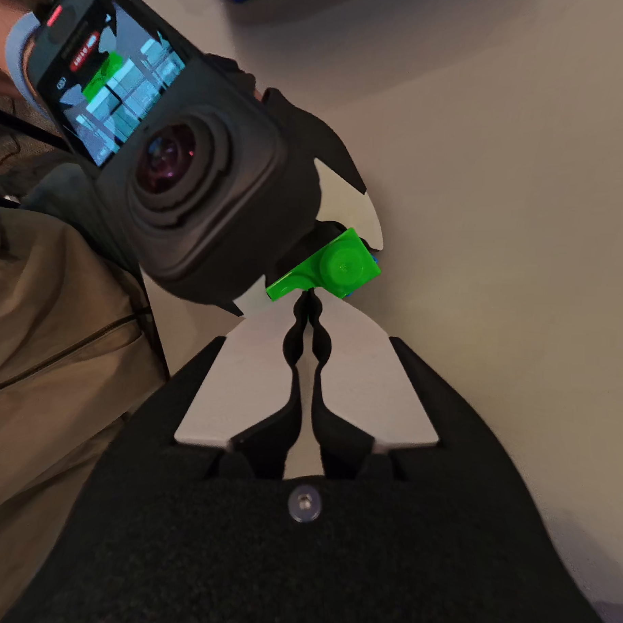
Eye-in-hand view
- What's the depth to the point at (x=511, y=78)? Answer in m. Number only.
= 0.190
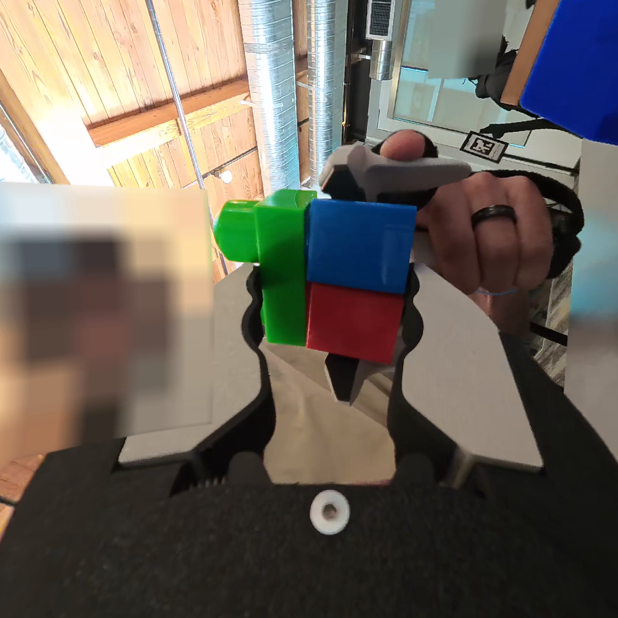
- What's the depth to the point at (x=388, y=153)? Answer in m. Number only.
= 0.140
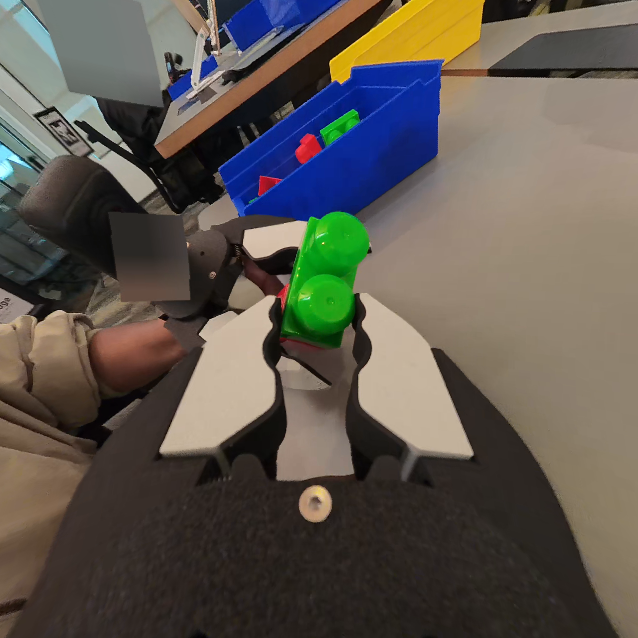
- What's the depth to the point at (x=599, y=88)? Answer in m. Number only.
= 0.315
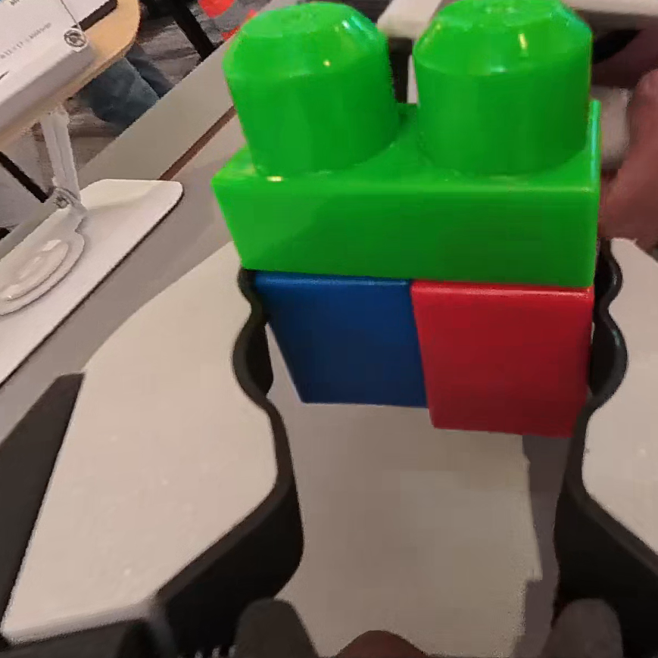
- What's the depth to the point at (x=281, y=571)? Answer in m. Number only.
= 0.079
